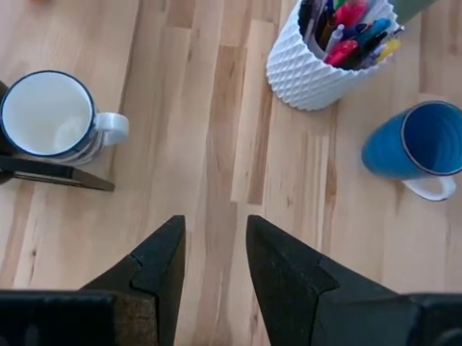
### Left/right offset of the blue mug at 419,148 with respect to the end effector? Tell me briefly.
Roughly 11.5 inches right.

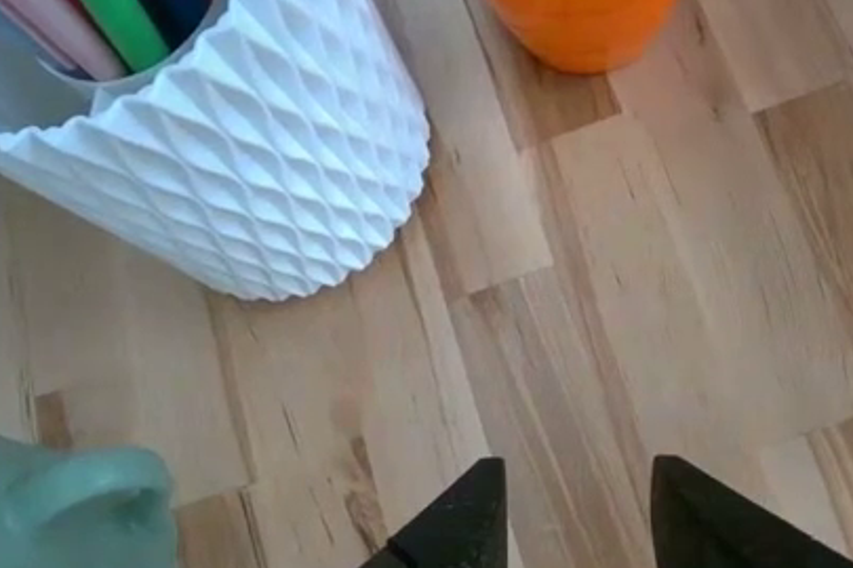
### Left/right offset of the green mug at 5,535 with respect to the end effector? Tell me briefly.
Roughly 5.7 inches left.

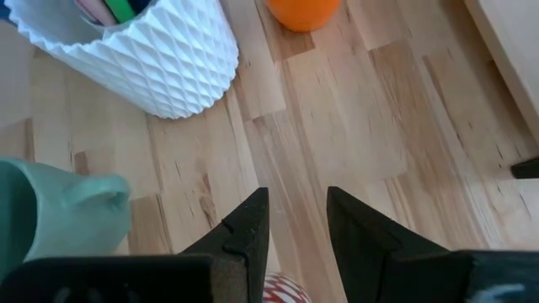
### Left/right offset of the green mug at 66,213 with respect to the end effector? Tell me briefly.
Roughly 5.8 inches left.

